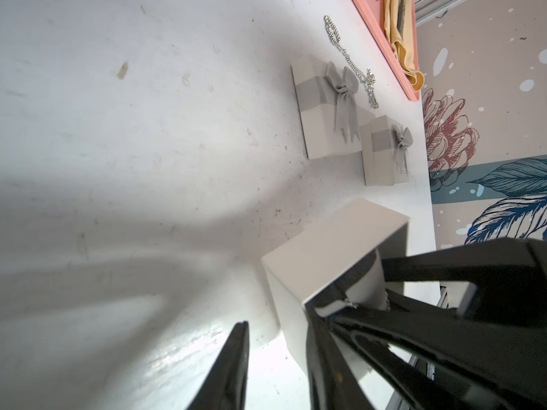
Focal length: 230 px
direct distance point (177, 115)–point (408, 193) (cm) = 42.9
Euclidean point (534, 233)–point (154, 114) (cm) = 76.7
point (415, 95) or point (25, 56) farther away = point (415, 95)
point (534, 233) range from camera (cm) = 50.9
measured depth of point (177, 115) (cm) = 11.2
